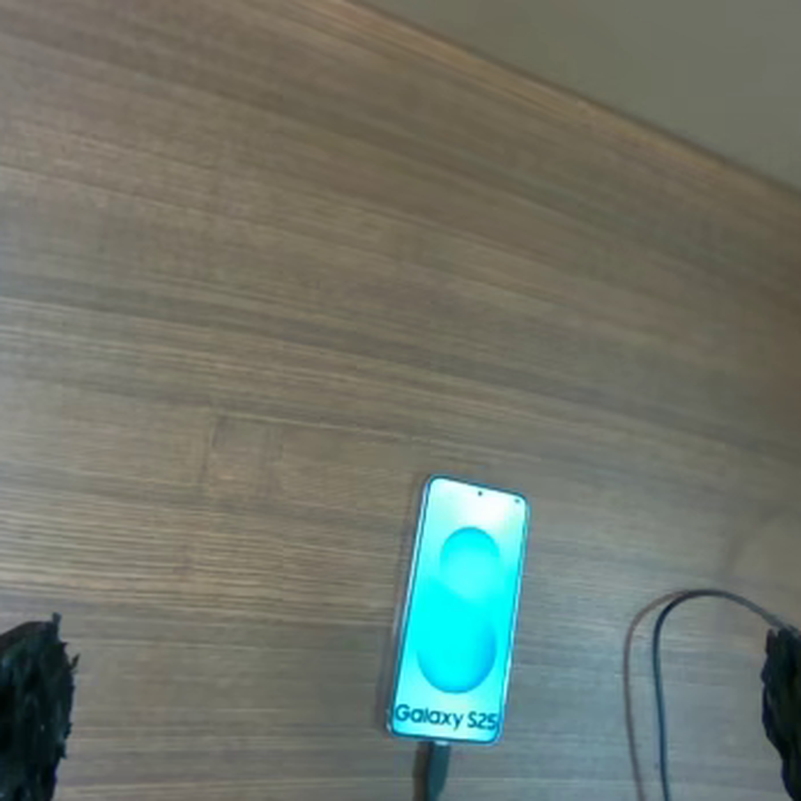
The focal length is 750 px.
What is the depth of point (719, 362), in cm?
57.1
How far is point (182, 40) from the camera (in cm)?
43.0
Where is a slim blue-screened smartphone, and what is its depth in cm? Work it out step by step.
Position in the image: (447, 698)
Edges: (442, 739), (480, 486)
Size in the image = sqrt((480 - 442)**2 + (739 - 486)**2) = 256 px
Actual size ~ 14.4 cm
Depth = focal length * actual size / size in the image = 750 * 14.4 / 256 = 42.2 cm
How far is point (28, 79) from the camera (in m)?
0.390
